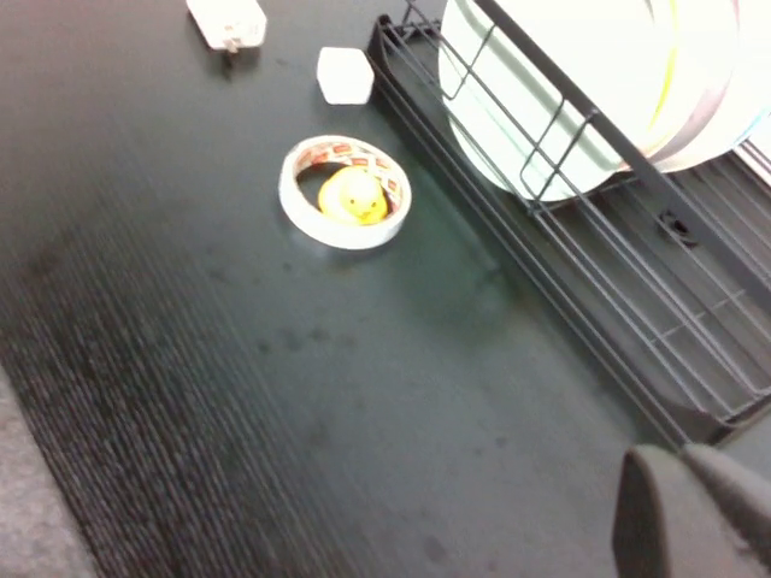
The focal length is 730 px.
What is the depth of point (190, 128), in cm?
53.3
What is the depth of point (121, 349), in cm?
41.9
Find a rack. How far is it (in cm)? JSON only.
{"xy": [665, 330], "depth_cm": 56.0}
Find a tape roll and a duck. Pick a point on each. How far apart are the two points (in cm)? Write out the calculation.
Tape roll: pixel (349, 151), depth ~ 54.7 cm
Duck: pixel (352, 198), depth ~ 51.1 cm
Difference in the image plane ~ 4.1 cm
Depth difference = 54.7 - 51.1 = 3.6 cm
Total distance = sqrt(difference in the image plane**2 + depth difference**2) = sqrt(4.1**2 + 3.6**2) = 5.5 cm
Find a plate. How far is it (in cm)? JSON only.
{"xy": [622, 78], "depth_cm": 52.4}
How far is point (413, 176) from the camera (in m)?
0.576
